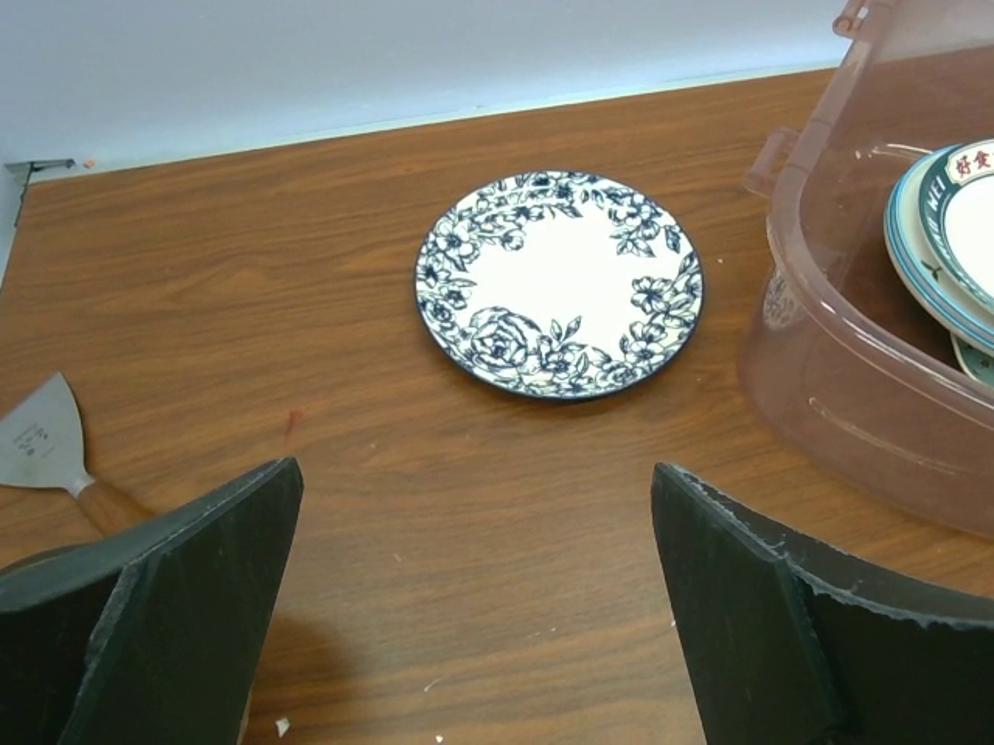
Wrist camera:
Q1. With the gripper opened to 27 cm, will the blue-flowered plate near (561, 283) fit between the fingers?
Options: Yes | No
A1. Yes

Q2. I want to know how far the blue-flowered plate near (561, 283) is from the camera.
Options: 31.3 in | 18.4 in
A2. 18.4 in

